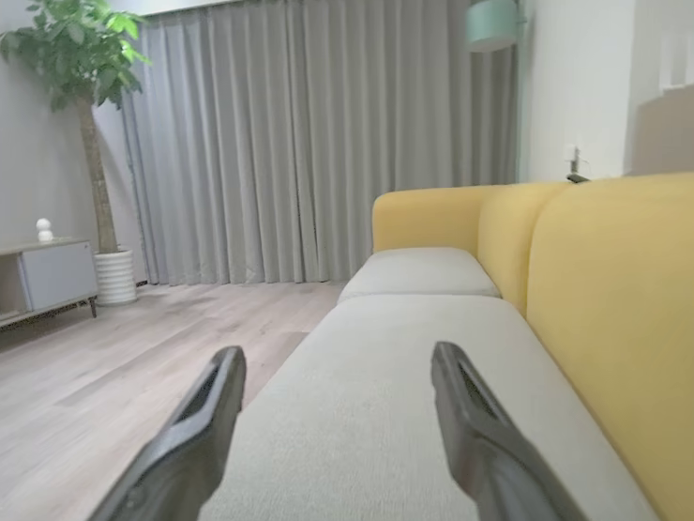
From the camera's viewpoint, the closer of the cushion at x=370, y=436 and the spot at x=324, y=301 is the cushion at x=370, y=436.
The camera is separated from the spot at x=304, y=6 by 3.43 m.
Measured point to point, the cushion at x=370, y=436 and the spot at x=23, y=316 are 2.42 m apart.
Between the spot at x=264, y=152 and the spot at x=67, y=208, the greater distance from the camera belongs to the spot at x=264, y=152.
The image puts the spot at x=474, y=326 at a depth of 1.06 m.
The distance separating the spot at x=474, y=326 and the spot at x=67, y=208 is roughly 2.97 m.
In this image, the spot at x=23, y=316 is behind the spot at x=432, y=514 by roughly 1.86 m.
